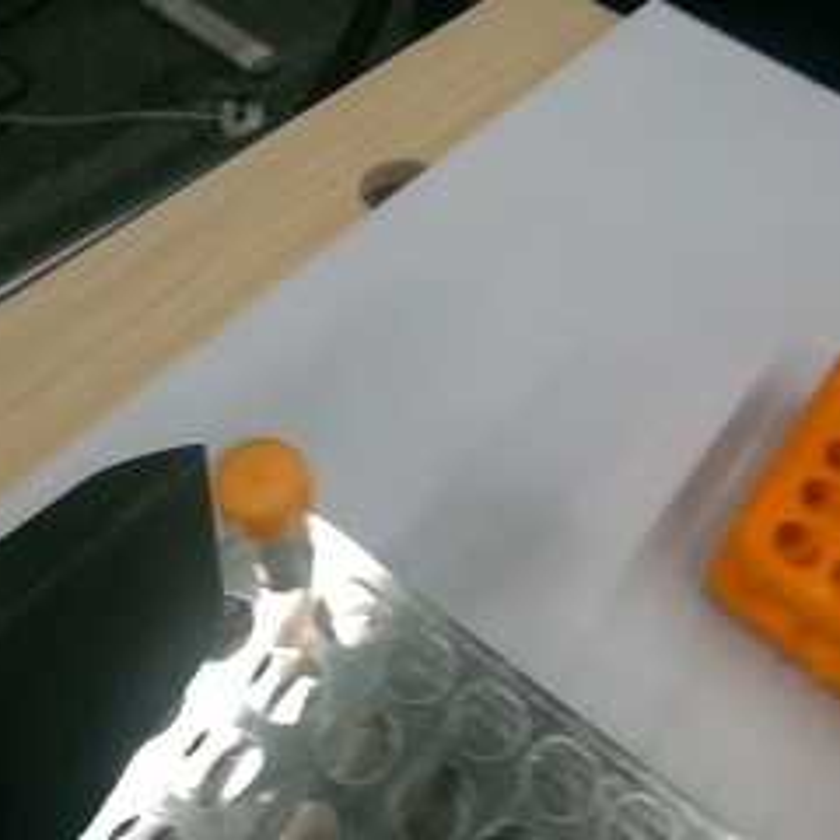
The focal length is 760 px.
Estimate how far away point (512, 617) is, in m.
0.284
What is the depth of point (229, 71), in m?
1.431
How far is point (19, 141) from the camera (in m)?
1.271
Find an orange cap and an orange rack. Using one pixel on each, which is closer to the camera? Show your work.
Orange cap: pixel (264, 477), depth ≈ 16.1 cm
Orange rack: pixel (834, 565), depth ≈ 26.3 cm
Comparison: 16.1 < 26.3
Answer: orange cap
